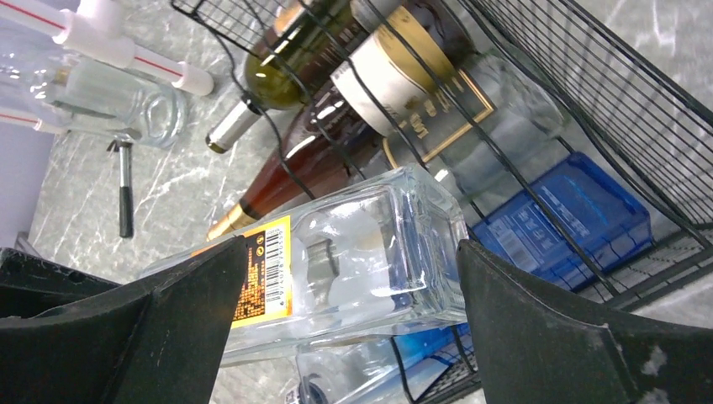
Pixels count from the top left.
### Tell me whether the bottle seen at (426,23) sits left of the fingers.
no

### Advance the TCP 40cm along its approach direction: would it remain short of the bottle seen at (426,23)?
no

